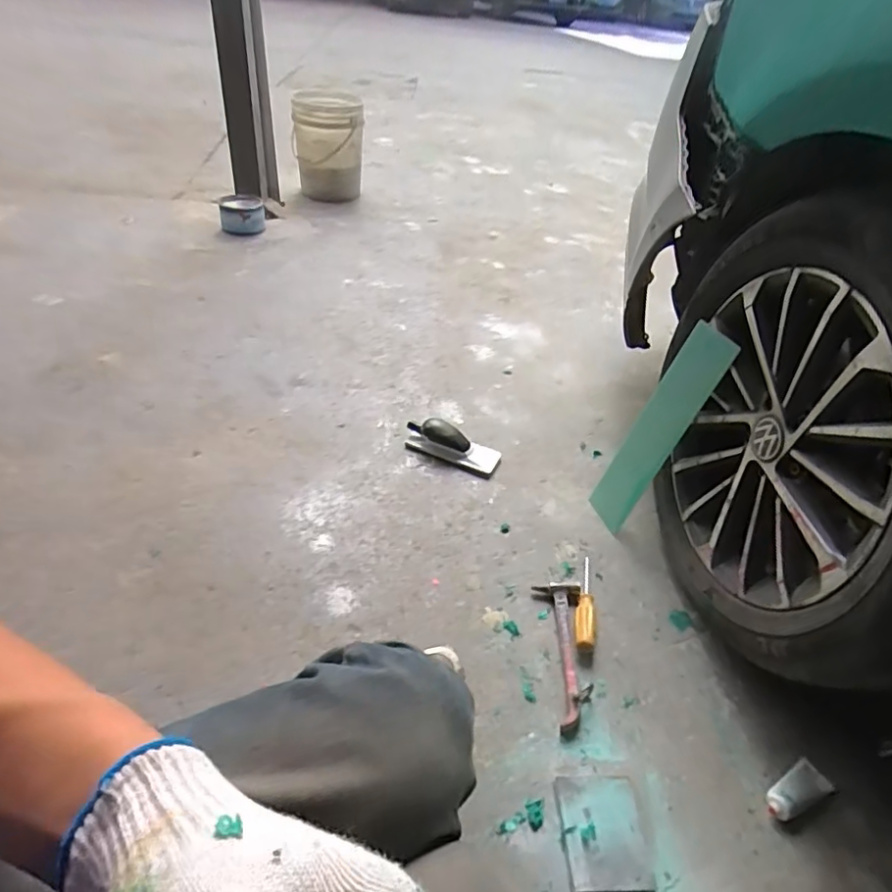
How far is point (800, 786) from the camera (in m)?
0.736
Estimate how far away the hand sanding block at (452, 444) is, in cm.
119.7
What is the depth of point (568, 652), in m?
0.856
